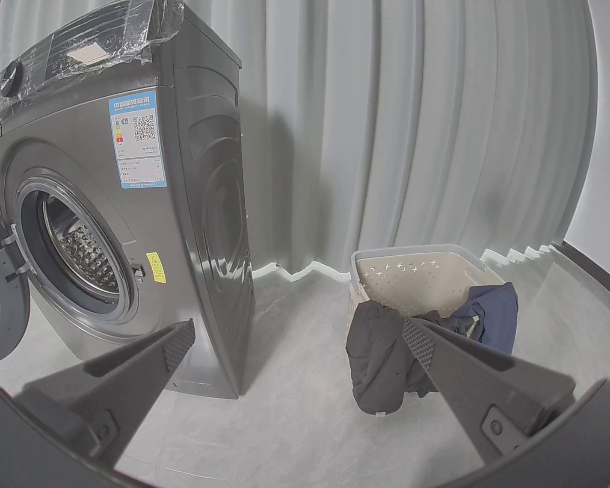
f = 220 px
Operator: what is distance between pixel [212, 296] and pixel [389, 368]
(Unit: mm) Reply in plain English.
Robot: That's roughly 349 mm.
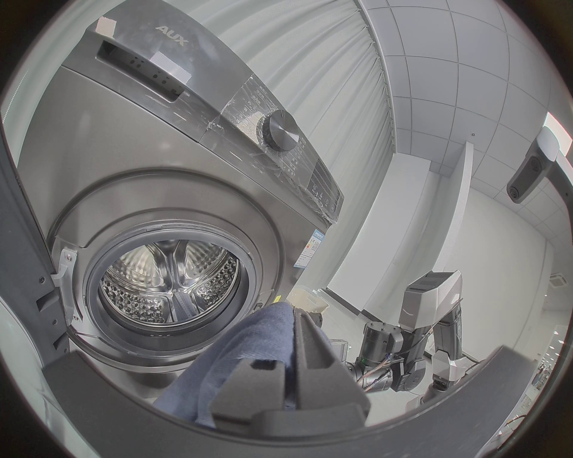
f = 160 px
Operator: what is distance between pixel [401, 166] and pixel [177, 210]
(Unit: mm) Reply in plain English.
Robot: That's roughly 3211 mm.
